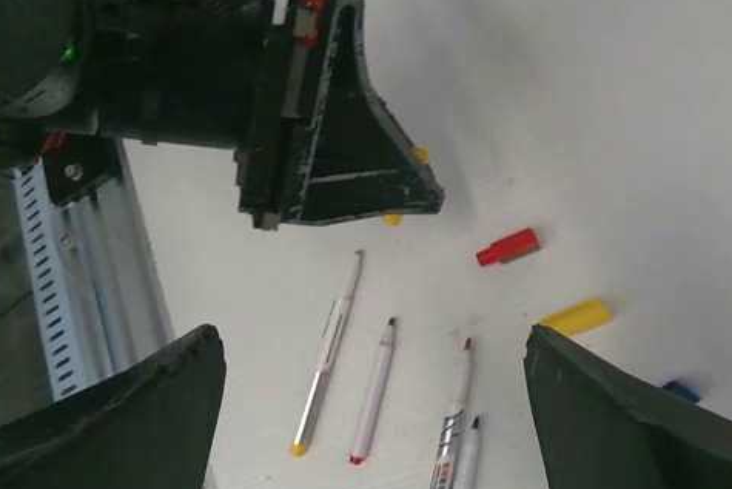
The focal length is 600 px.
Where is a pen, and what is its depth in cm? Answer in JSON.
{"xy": [381, 367], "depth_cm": 35.3}
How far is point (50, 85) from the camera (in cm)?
17.0
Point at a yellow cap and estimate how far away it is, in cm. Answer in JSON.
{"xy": [589, 313], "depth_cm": 30.8}
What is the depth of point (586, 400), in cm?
10.7
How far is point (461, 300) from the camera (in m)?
0.345
